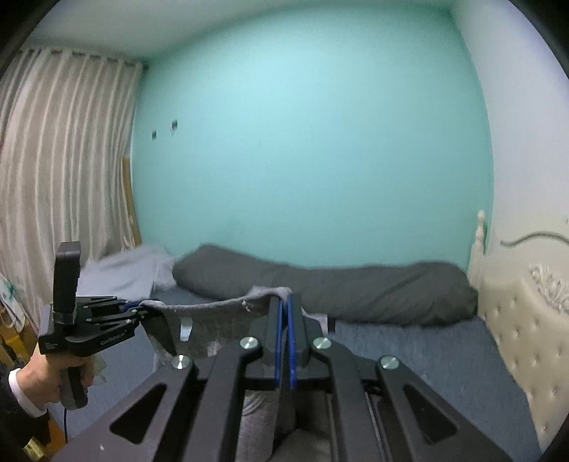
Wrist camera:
30 in: is the spot at pixel (306, 163) farther than that from the camera?
A. Yes
B. No
Answer: A
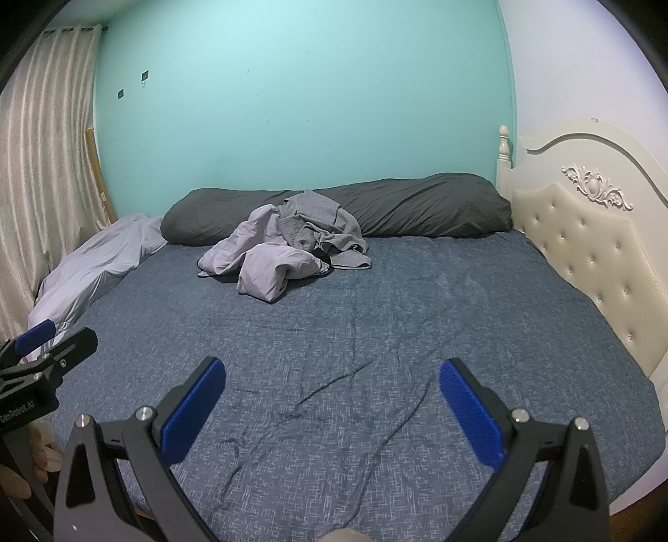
30 in: is the spot at pixel (454, 161) farther than that from the camera?
A. No
B. Yes
Answer: B
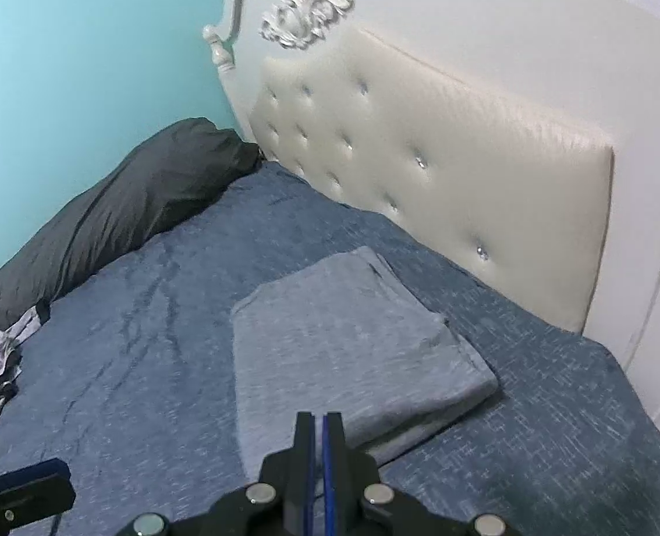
20 in: is the spot at pixel (197, 95) farther than that from the camera?
A. Yes
B. No
Answer: A
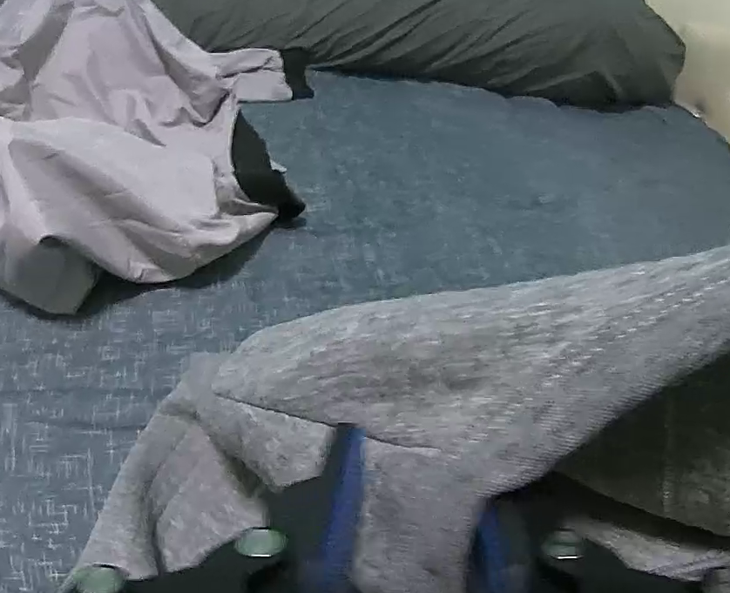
10 in: is the spot at pixel (423, 200) farther than that from the camera?
A. No
B. Yes
Answer: B
